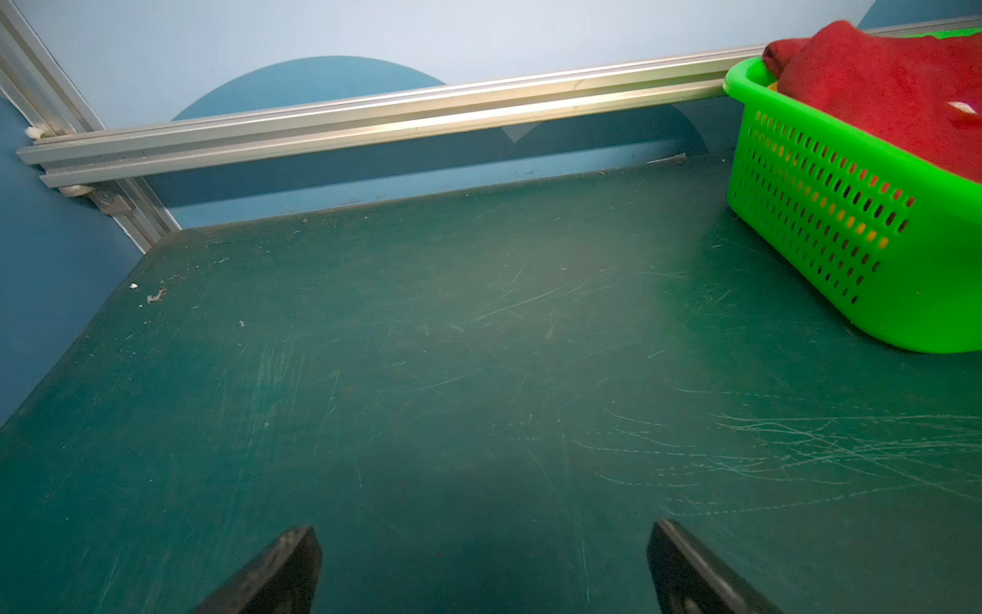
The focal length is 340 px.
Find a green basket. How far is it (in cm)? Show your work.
Location: (871, 218)
Opposite edges: (813, 284), (891, 145)
Size in the image = √((891 - 813)² + (284 - 145)²) = 159 px
Real size ≈ 8.6 cm
Depth = focal length · real size / size in the image = 340 · 8.6 / 159 = 18.4 cm
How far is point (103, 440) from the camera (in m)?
0.202
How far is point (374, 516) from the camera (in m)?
0.164
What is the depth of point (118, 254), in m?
0.345
